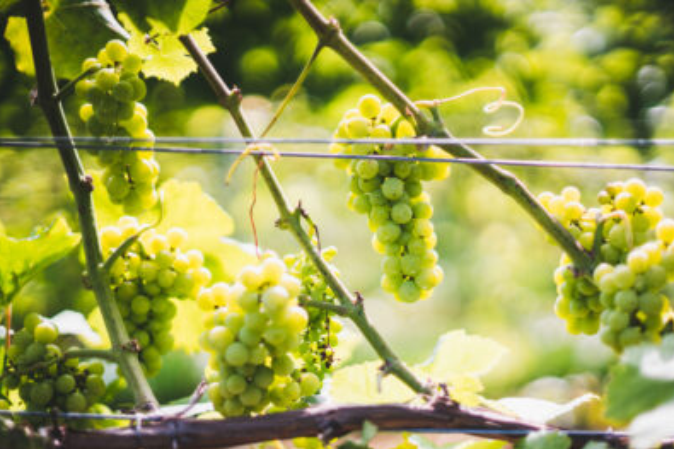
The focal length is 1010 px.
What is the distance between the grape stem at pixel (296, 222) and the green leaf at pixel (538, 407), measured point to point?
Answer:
20.2 centimeters.
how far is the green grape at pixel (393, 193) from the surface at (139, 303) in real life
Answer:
19.2 centimeters.
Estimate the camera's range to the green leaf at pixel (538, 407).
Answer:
67.4 centimeters.
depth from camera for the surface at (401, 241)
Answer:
66.7 centimeters.
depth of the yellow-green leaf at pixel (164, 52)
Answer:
71.0 centimeters.
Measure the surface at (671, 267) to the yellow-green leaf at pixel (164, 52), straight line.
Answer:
37.4 centimeters.
